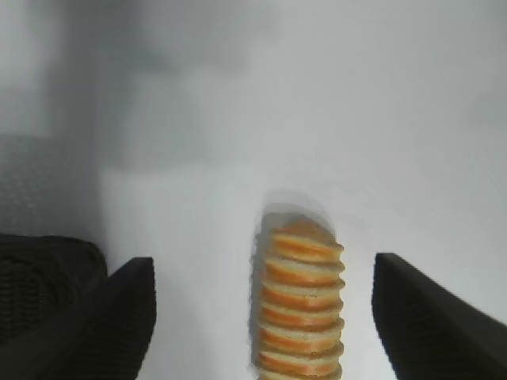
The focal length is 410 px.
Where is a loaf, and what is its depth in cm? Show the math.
Position in the image: (302, 305)
Endpoints: (261, 298), (341, 301)
Size in pixels = √((341 - 261)² + (301 - 298)²) = 80 px
Physical size ≈ 5.5 cm
Depth = focal length · physical size / size in pixels = 410 · 5.5 / 80 = 28.2 cm
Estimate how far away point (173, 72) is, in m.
0.287
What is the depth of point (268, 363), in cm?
27.7
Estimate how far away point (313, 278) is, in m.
0.265
